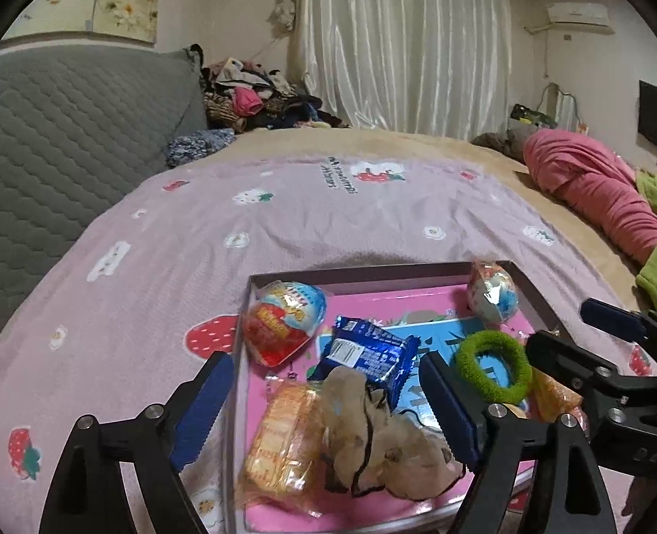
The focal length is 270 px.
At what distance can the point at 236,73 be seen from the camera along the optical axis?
52.66 inches

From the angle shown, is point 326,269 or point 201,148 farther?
point 201,148

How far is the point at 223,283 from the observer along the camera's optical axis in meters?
0.281

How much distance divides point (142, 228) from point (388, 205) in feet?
1.367

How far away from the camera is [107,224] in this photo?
1.304ft

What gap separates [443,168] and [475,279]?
0.533 metres

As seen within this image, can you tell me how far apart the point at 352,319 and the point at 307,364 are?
2.06 inches

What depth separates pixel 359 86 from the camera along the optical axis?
1.908 m

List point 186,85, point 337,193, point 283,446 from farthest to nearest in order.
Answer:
point 186,85
point 337,193
point 283,446

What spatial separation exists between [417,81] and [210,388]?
2.671 m

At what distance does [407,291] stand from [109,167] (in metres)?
0.806

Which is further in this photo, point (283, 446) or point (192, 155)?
point (192, 155)

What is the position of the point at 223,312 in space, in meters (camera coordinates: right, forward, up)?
(-0.103, 0.249, -0.044)

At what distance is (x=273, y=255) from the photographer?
31.9 centimetres

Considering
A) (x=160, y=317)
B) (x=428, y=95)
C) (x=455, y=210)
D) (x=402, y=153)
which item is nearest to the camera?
(x=160, y=317)

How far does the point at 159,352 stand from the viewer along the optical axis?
20.5cm

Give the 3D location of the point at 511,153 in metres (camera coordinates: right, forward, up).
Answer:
(0.992, 1.154, 0.632)

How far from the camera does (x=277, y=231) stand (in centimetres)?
36.0

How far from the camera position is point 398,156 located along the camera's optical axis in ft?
2.623

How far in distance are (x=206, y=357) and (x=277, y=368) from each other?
0.064 metres

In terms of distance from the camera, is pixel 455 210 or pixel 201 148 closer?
pixel 455 210

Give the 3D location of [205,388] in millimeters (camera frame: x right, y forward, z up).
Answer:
(-45, 84, -43)

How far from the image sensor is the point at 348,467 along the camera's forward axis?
96 mm
